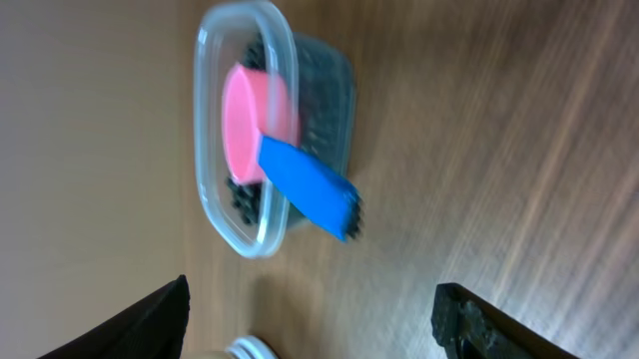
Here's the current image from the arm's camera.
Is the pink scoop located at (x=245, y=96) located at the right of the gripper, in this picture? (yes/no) No.
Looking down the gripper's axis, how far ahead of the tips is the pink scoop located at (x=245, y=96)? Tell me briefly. Estimated 13.4 cm.
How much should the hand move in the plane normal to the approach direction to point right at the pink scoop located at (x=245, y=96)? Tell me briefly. It's 4.5 cm left and 3.4 cm up.
